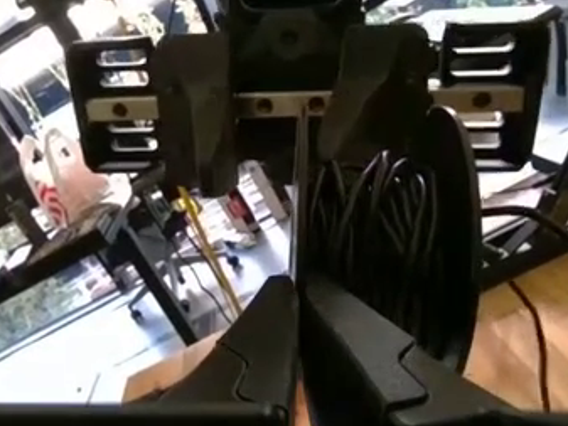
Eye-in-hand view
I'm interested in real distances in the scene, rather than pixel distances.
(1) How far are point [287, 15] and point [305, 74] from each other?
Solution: Approximately 1.0in
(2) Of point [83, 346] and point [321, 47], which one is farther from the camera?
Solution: Point [83, 346]
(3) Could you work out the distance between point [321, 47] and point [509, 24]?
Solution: Approximately 2.7in
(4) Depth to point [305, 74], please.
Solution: Approximately 8.6in
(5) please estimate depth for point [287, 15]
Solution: Approximately 8.5in
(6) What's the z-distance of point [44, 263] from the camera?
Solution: Approximately 69.7in
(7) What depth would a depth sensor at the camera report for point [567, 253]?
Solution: Approximately 22.4in
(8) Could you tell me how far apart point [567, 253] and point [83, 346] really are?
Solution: Approximately 124.4in
